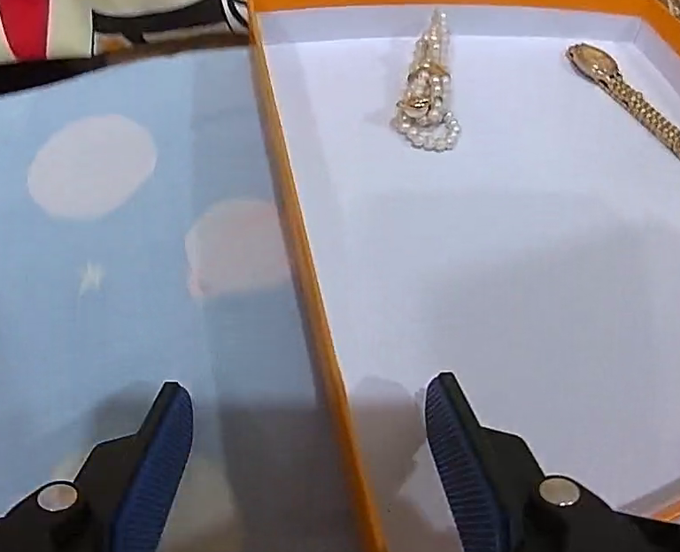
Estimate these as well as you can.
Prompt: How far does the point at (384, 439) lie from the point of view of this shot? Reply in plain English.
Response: Roughly 5 inches.

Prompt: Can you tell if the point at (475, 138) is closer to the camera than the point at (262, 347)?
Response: no

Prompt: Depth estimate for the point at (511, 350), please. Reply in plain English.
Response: About 6 inches.

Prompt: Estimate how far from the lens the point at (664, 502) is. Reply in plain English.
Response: 5 inches, roughly.

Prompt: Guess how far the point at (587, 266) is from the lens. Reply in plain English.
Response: Somewhere near 6 inches.

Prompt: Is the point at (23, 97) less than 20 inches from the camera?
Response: yes

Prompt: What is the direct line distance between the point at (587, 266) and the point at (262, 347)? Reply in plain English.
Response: That's roughly 4 inches.

